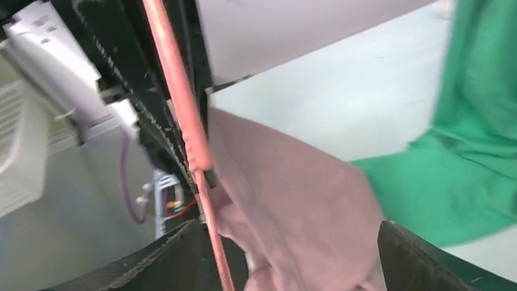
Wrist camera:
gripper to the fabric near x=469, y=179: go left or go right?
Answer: right
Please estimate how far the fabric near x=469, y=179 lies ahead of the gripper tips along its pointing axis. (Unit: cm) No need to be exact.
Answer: 19
